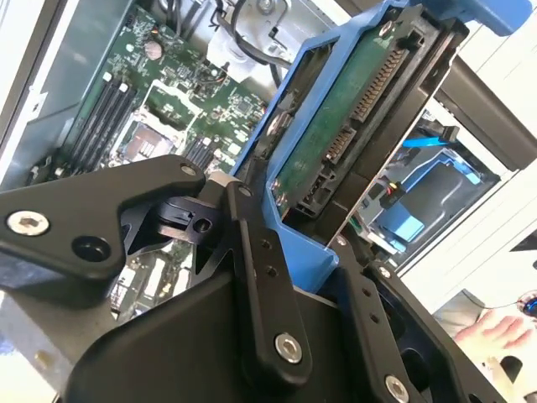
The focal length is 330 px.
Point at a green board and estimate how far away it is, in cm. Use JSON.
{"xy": [299, 170], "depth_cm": 12.1}
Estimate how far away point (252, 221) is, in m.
0.097
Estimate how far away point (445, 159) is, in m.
0.362
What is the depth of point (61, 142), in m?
0.428
